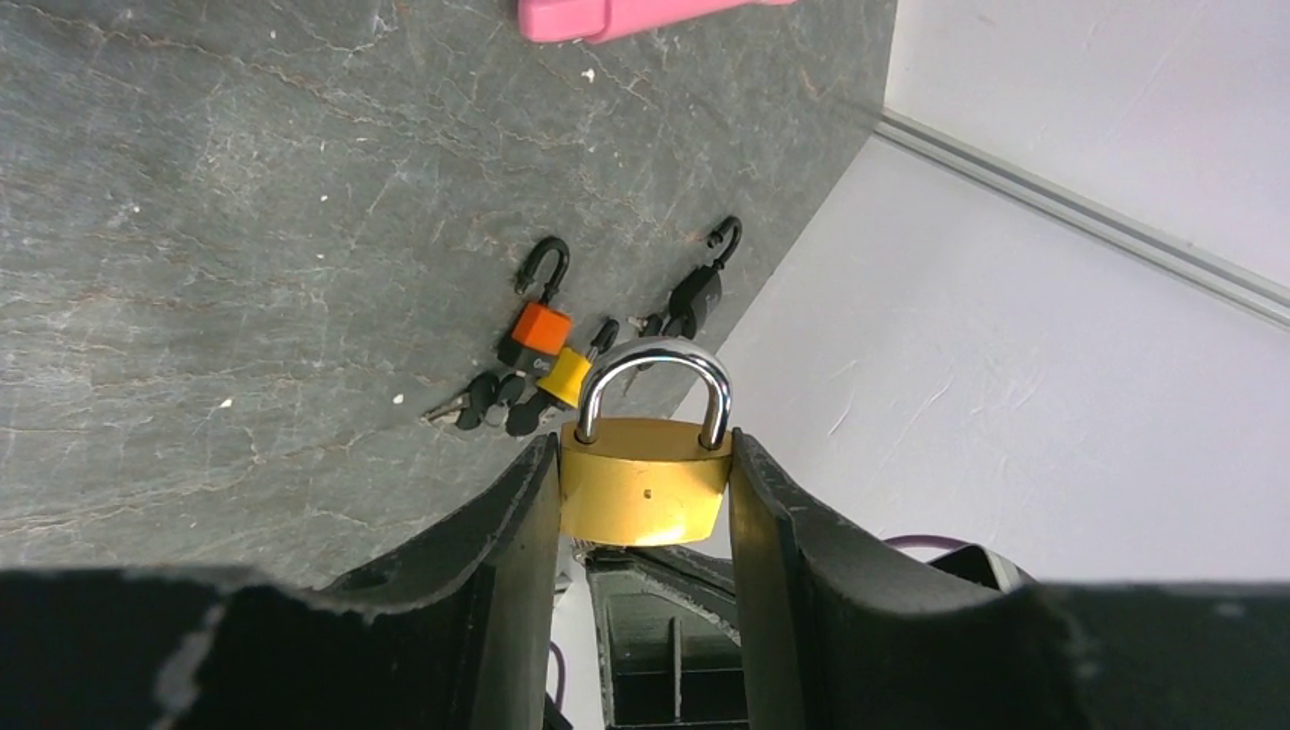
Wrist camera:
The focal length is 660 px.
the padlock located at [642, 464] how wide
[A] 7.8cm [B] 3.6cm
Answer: B
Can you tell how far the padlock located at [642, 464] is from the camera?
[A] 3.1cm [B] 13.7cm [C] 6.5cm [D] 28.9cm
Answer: B
